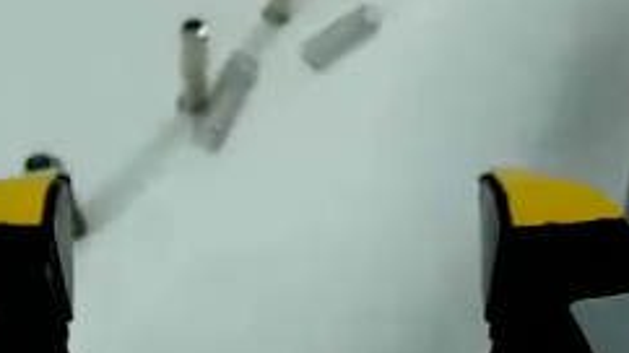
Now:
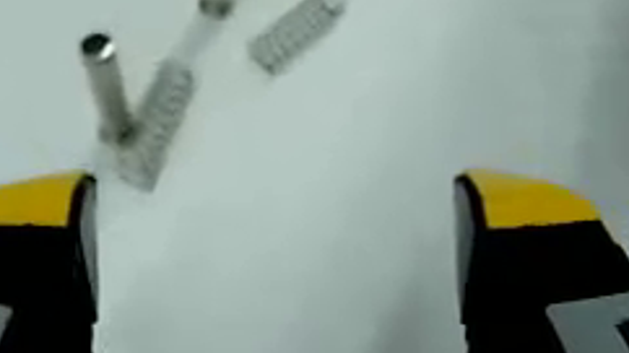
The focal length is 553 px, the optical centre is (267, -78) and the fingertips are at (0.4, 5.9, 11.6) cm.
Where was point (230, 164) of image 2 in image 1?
[282, 137]
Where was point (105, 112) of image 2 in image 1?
[188, 85]
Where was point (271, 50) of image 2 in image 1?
[319, 52]
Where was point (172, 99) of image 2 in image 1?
[239, 83]
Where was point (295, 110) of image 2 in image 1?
[336, 104]
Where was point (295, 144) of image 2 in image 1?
[334, 126]
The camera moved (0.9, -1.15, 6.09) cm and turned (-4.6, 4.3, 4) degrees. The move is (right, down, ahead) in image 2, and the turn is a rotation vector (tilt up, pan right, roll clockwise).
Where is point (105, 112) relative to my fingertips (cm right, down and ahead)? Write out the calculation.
In image 1: (188, 85)
Lens distortion: too large to triangulate
Depth by eye ≈ 18.4 cm
Right of the camera ≈ -5.8 cm
Down from the camera ≈ 6.8 cm
From the fingertips = (right, down, depth) − fingertips = (-5.8, 6.8, 18.4) − (0.4, 5.9, 11.6) = (-6.2, 0.9, 6.8) cm
Between the fingers? no
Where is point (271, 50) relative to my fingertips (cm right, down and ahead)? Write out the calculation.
In image 1: (319, 52)
Lens distortion: small
Without the rotation = (319, 52) rotated by (4.6, -4.3, -4) degrees = (284, 3)
Disparity in y = 3 − 50 = -47 px
Pixels from centre = 3 − (-78) = 81 px
Depth = (focal length × move down − pixels from centre × move ahead) / disparity = (553 × (-1.15) − 81 × 6.09) / (-47) = (-635.95 − 493.29) / (-47) = -1129.24 / (-47) = 24.0 cm
Right of the camera = (x − centre x) × depth / focal length = (271 − 267) × 24.0 / 553 = 0.2 cm
Down from the camera = (y − centre y) × depth / focal length = (50 − (-78)) × 24.0 / 553 = 5.6 cm
From the fingertips = (right, down, depth) − fingertips = (0.2, 5.6, 24.0) − (0.4, 5.9, 11.6) = (-0.2, -0.3, 12.4) cm
Between the fingers? no
